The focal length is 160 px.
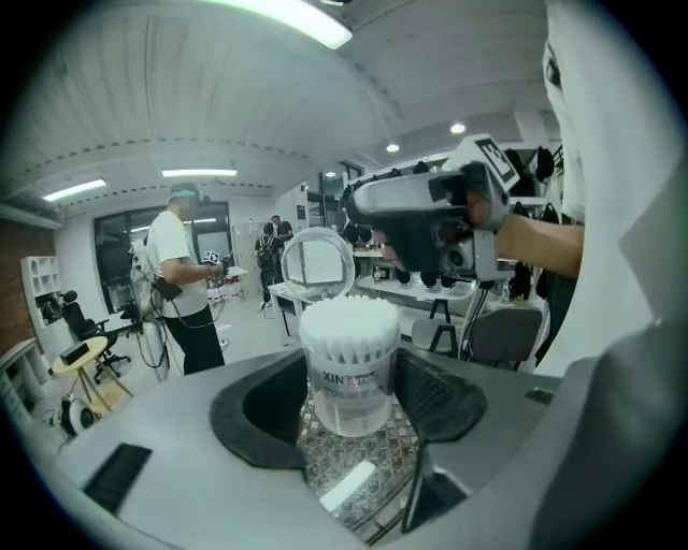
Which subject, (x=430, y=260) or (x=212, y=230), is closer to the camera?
(x=430, y=260)

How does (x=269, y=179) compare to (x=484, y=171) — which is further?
(x=269, y=179)

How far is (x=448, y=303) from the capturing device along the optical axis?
1301mm

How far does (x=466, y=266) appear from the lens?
0.15 m

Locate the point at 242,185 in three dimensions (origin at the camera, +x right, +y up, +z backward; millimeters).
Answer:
(-2725, 2262, -3471)

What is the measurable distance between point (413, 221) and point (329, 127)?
9.147 feet

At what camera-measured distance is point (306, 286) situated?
4.846 feet

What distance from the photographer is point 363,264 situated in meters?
2.09

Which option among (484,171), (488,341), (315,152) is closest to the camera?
(484,171)

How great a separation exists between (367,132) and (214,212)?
157.67 inches

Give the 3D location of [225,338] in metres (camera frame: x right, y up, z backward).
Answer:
(-1.785, -0.972, -1.938)

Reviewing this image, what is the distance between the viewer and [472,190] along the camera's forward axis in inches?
4.86

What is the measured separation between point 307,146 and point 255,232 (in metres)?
2.35

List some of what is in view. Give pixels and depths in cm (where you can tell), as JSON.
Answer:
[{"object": "lid", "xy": [316, 263], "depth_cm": 144.3}, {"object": "cotton swab container", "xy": [349, 370]}]

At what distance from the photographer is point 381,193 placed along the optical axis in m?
0.12

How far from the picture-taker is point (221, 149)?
1740 millimetres

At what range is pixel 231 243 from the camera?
372.7 centimetres

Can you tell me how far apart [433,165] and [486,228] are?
161.1 centimetres
